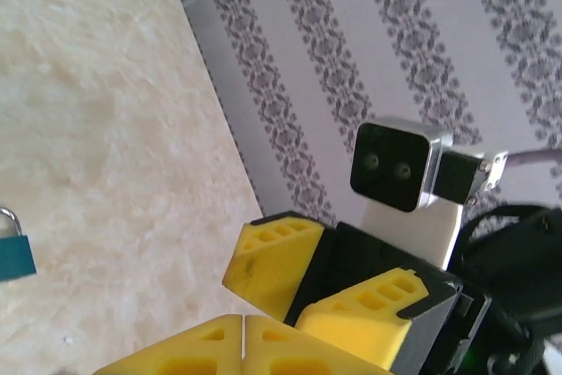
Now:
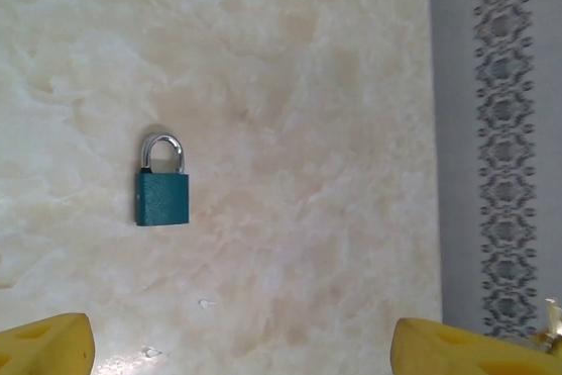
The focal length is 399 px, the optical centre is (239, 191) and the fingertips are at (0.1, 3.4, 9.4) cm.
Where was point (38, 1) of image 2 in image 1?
out of view
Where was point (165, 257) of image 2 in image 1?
[23, 307]
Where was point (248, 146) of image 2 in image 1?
[78, 205]
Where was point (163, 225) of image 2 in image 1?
[14, 280]
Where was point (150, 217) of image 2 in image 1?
out of view
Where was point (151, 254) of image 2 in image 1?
[8, 307]
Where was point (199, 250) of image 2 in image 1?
[53, 295]
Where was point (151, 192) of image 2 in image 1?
out of view
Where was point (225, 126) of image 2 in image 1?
[53, 194]
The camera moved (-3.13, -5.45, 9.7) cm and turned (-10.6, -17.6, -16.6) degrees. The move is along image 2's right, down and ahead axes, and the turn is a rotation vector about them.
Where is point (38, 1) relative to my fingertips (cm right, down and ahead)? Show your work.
Same point in image 1: out of view, so can't triangulate
Estimated depth ≈ 22.2 cm
Right of the camera ≈ -11.3 cm
Down from the camera ≈ -10.7 cm
Offset = (right, down, depth) − fingertips = (-11.3, -10.7, 22.2) − (0.1, 3.4, 9.4) = (-11.4, -14.1, 12.8) cm
Is that point where the fingertips would close? no
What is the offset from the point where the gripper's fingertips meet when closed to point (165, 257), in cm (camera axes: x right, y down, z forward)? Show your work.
Same point in image 1: (23, 307)
Lens distortion: small
With the camera's turn undone = (23, 307) rotated by (10.6, 17.6, 16.6) degrees = (154, 181)
Shift in y = 181 − 257 = -76 px
Pixels from centre = 181 − 191 = -10 px
Depth = (focal length × move down − pixels from centre × move ahead) / shift = (399 × (-5.45) − (-10) × 9.7) / (-76) = (-2174.55 − (-97)) / (-76) = -2077.55 / (-76) = 27.3 cm
Right of the camera = (x − centre x) × depth / focal length = (165 − 239) × 27.3 / 399 = -5.1 cm
Down from the camera = (y − centre y) × depth / focal length = (257 − 191) × 27.3 / 399 = 4.5 cm
Offset = (right, down, depth) − fingertips = (-5.1, 4.5, 27.3) − (0.1, 3.4, 9.4) = (-5.2, 1.1, 17.9) cm
Is that point where the fingertips would close? no
